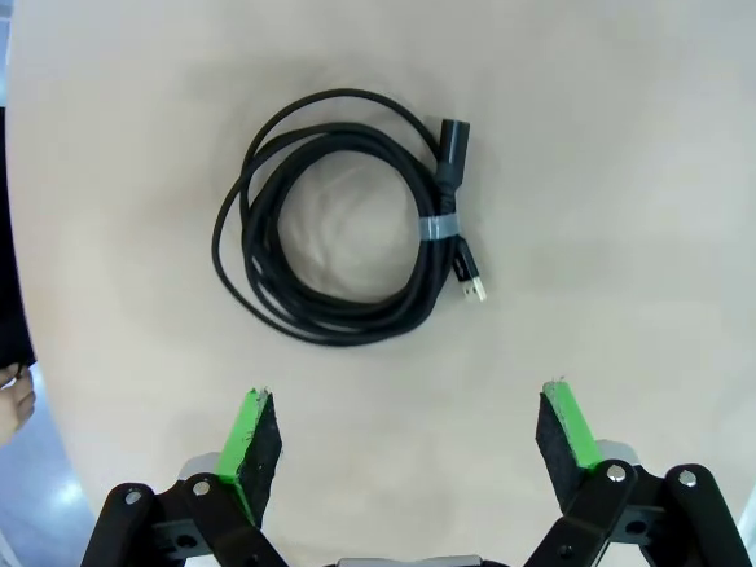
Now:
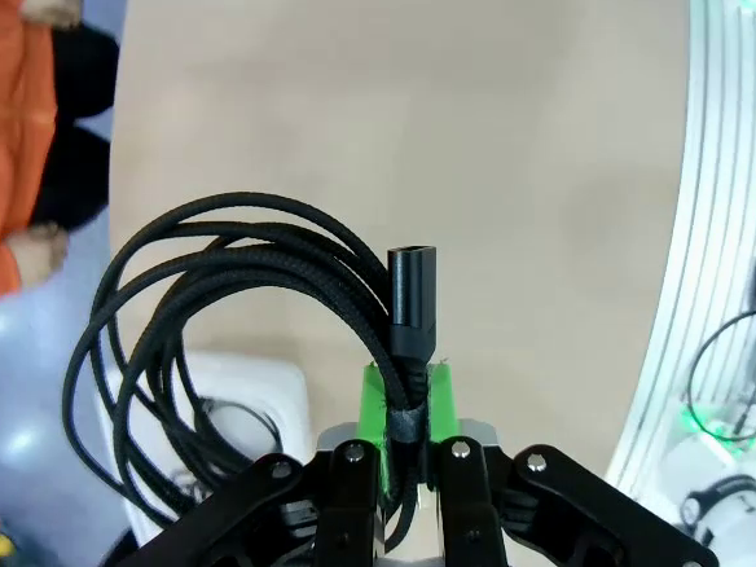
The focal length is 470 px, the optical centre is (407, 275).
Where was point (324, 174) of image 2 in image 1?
[277, 359]
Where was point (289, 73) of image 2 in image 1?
[197, 208]
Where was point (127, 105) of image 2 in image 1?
[23, 261]
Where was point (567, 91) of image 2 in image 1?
[649, 184]
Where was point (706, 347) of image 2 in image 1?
out of view
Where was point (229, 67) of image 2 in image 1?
[120, 206]
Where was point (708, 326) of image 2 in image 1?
out of view
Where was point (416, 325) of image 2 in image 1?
moved
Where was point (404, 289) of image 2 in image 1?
moved
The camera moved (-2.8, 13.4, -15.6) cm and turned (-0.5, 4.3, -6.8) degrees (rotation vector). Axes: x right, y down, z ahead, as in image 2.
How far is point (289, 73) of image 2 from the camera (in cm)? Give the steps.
Same point in image 1: (197, 208)
Lens distortion: too large to triangulate
Estimated depth ≈ 41.0 cm
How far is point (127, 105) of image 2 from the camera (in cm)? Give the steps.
Same point in image 1: (23, 261)
Lens distortion: too large to triangulate
Estimated depth ≈ 42.7 cm
